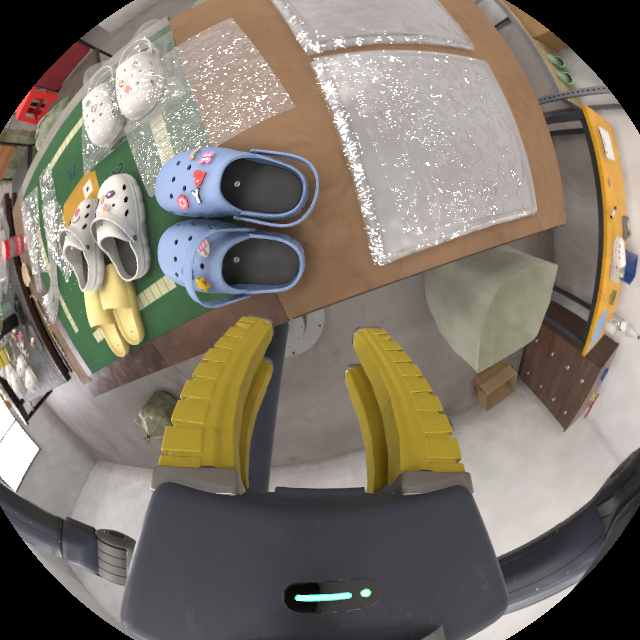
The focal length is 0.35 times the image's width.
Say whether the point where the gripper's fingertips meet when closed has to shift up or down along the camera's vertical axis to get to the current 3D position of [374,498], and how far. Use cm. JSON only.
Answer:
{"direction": "down", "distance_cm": 2.4}

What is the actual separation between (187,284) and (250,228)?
5.22 inches

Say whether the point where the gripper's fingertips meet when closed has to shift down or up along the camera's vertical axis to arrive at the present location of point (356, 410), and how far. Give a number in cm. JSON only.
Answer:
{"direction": "down", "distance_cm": 3.3}

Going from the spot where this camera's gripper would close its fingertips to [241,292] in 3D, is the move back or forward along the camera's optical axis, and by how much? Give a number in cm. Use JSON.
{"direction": "forward", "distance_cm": 21.2}

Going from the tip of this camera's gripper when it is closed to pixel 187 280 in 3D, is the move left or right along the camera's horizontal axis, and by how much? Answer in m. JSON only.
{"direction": "left", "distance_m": 0.177}

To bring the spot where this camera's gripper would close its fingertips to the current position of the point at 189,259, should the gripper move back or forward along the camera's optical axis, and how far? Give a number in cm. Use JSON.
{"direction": "forward", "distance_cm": 11.0}

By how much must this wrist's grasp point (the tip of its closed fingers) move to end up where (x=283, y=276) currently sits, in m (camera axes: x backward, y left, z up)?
(-0.247, 0.060, 0.101)

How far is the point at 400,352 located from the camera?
115 millimetres

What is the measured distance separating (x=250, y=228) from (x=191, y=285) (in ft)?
0.43

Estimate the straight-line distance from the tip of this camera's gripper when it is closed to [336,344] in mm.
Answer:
1260

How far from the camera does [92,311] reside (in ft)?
1.17

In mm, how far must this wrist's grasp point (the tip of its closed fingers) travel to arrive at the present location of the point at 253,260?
287

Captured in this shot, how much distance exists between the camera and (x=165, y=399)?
57.16 inches

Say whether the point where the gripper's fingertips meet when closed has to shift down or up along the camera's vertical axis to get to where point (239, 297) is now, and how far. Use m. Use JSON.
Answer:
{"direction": "up", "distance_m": 0.061}

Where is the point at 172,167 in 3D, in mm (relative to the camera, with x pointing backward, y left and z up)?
(-249, 243, 251)

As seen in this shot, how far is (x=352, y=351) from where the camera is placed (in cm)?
142.3

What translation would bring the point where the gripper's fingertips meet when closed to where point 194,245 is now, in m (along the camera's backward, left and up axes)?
(-0.110, 0.162, 0.122)

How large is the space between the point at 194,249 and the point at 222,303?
0.10 metres

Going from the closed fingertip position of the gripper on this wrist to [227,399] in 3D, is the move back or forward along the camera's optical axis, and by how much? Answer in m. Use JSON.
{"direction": "back", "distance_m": 0.072}

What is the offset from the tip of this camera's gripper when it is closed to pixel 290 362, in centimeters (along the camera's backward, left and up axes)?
(-129.2, 18.8, -25.6)
